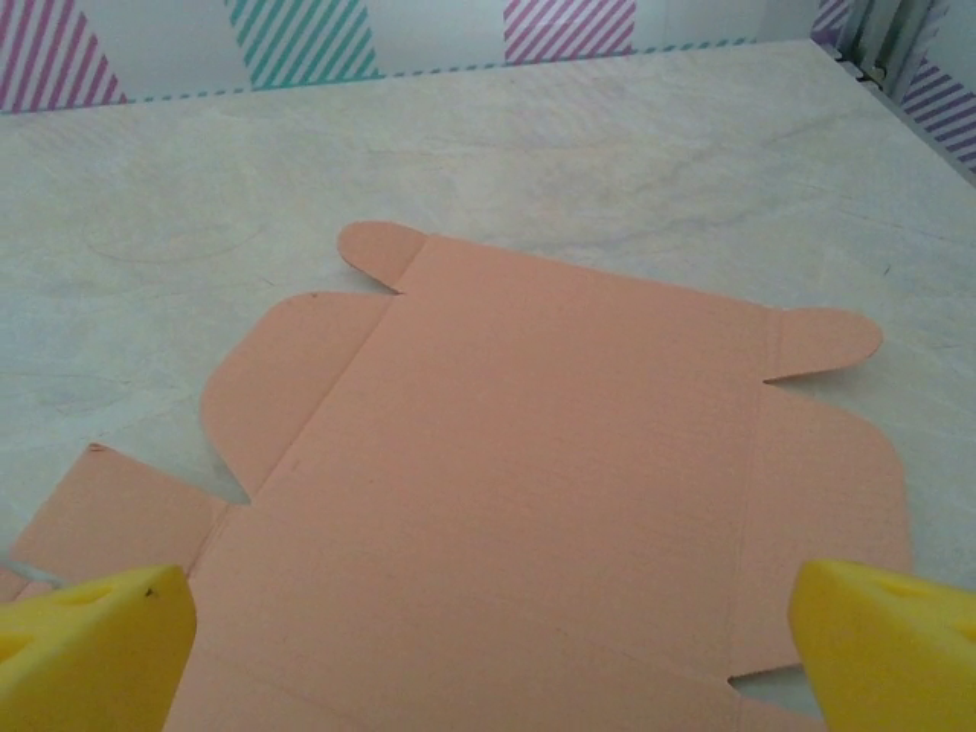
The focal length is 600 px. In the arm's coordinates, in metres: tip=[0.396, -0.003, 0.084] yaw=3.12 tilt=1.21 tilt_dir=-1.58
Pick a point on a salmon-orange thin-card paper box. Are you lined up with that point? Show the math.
Salmon-orange thin-card paper box: at (543, 499)
Going straight down, the gripper lands at: (504, 711)
Error right in the image ≈ 0.014 m
Error up in the image ≈ 0.058 m
Image right, in the arm's axes = (cos(yaw), sin(yaw)) = (cos(3.12), sin(3.12)) = (-1.000, 0.022)
Image up, in the arm's axes = (-sin(yaw), cos(yaw)) = (-0.022, -1.000)
Move = error right · image right + error up · image up = 0.014 · (-1.000, 0.022) + 0.058 · (-0.022, -1.000) = (-0.015, -0.058) m
Target = tip + move = (0.396, -0.003) + (-0.015, -0.058) = (0.381, -0.061) m
Length of the move = √((-0.015)² + (-0.058)²) = 0.060 m
Lined up (within 0.02 m)? 0.060 ≥ 0.02, so no
